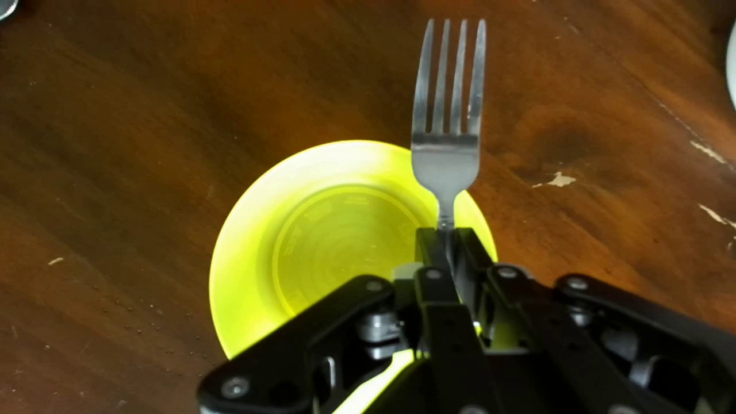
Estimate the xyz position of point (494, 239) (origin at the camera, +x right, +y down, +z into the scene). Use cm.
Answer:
(6.7, 1.6, 23.0)

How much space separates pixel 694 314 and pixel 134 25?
0.342 meters

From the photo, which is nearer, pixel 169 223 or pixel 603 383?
pixel 603 383

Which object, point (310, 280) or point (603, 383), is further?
point (310, 280)

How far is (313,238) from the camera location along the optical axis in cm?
21.6

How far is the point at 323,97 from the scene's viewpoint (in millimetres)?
214

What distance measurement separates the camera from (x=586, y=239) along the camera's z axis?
0.775 ft

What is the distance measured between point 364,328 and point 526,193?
15.0cm

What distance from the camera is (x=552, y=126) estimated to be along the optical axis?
22.9cm

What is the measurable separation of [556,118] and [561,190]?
0.128 ft

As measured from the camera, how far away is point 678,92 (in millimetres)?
236

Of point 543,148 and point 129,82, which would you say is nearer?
point 129,82

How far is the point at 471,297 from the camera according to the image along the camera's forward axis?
0.142 meters

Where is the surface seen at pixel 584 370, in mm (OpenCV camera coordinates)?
(40, 30, 80)

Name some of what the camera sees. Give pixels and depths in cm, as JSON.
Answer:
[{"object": "bowl", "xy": [344, 241], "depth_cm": 21.8}]

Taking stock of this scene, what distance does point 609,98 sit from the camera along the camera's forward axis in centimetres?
23.1

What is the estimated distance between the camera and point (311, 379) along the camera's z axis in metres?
0.089

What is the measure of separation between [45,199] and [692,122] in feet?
1.122
